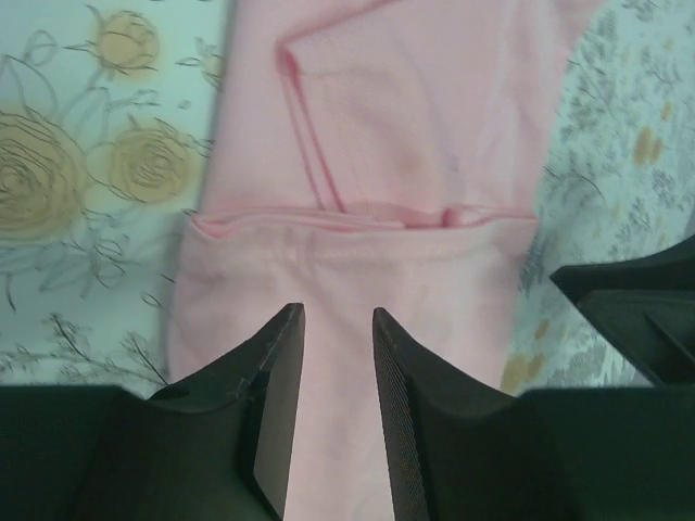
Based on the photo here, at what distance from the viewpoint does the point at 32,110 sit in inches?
4.99

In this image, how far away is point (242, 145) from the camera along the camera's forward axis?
16.9 cm

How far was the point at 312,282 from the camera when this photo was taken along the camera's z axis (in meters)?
0.196

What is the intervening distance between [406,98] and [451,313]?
131 millimetres

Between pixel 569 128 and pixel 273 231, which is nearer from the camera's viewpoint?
pixel 273 231

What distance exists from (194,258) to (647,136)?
0.456 meters

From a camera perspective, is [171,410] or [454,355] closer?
[171,410]

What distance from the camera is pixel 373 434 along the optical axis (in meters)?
0.248

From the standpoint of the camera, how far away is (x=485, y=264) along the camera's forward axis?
0.275m

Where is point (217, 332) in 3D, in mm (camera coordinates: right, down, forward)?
(-51, 29, 180)

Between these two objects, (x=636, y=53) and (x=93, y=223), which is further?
(x=636, y=53)

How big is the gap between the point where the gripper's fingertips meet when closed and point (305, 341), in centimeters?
5.7

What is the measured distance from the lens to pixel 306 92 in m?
0.177

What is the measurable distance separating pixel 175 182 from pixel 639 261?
28.1 centimetres

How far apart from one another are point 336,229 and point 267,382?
0.385 ft

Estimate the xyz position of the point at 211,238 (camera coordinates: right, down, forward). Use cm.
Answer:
(-5.0, -1.0, 16.7)

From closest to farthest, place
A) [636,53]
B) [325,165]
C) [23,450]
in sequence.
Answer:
[23,450] < [325,165] < [636,53]

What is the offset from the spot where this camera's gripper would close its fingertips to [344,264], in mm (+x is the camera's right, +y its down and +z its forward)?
(4, -18, 49)

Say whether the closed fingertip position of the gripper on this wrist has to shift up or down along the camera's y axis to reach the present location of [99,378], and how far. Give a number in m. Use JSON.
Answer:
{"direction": "down", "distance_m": 0.025}

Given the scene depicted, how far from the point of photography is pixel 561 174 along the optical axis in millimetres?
331

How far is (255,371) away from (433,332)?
18.7cm

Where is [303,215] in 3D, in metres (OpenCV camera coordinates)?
(-0.015, -0.021, 0.184)

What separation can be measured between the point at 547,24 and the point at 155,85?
0.827 feet

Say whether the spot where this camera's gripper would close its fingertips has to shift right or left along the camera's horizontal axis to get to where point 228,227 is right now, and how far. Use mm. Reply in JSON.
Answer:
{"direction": "left", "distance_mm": 42}

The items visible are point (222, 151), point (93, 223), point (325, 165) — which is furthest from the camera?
point (325, 165)

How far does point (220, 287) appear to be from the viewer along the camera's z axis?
6.87 inches

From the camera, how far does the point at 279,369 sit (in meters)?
0.095
